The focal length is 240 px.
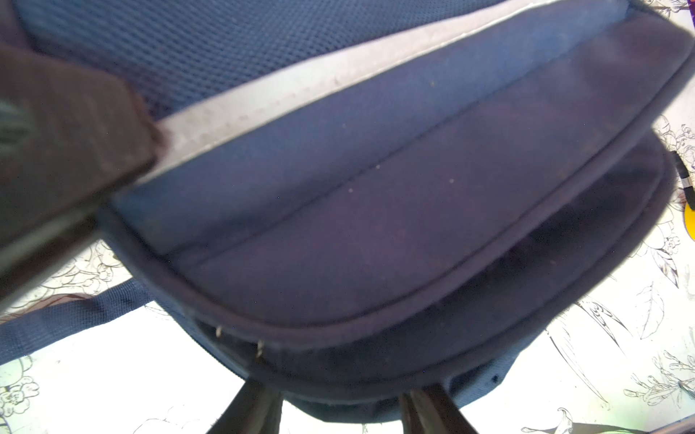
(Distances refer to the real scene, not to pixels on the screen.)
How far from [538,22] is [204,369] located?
254mm

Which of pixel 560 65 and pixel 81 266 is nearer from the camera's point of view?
pixel 560 65

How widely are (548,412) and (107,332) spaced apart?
37.6 cm

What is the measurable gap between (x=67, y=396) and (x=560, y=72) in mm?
314

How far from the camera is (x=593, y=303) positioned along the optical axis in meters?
0.249

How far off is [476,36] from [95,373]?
0.279 meters

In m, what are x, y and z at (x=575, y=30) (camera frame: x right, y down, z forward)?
(0.073, -0.052, 0.076)

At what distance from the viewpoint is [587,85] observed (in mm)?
72

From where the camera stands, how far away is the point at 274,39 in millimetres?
53

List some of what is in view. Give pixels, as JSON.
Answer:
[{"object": "student bag", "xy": [375, 244]}]

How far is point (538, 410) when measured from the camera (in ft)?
0.743

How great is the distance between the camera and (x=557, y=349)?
23.7 centimetres

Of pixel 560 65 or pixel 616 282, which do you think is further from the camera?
pixel 616 282

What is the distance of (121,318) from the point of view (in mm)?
178

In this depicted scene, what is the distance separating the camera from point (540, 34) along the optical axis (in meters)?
0.072

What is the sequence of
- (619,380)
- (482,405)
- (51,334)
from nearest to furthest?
(51,334) → (482,405) → (619,380)

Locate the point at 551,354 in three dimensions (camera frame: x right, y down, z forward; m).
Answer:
(0.202, 0.129, 0.235)

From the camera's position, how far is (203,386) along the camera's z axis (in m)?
0.182
